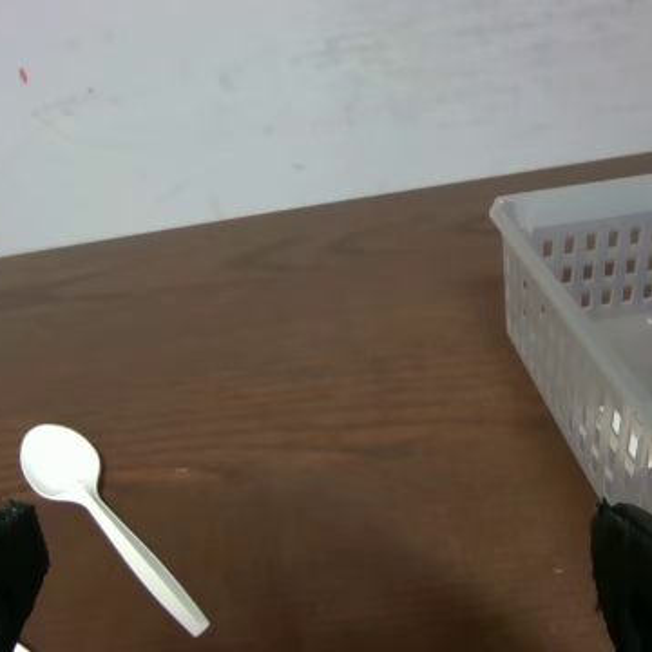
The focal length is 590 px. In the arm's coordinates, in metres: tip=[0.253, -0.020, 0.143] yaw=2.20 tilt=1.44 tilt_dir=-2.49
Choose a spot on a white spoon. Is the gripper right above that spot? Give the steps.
White spoon: pixel (58, 453)
Where the gripper would land: below the image
Offset right in the image ≈ -0.164 m
Offset up in the image ≈ 0.175 m
Image right, in the arm's axes = (cos(yaw), sin(yaw)) = (cos(2.20), sin(2.20)) = (-0.589, 0.808)
Image up, in the arm's axes = (-sin(yaw), cos(yaw)) = (-0.808, -0.589)
Move = offset right × image right + offset up × image up = -0.164 × (-0.589, 0.808) + 0.175 × (-0.808, -0.589) = (-0.045, -0.236) m
Target = tip + move = (0.253, -0.020) + (-0.045, -0.236) = (0.208, -0.256) m
Distance to move = √((-0.045)² + (-0.236)²) = 0.240 m
Lined up (within 0.02 m)? 0.240 ≥ 0.02, so no
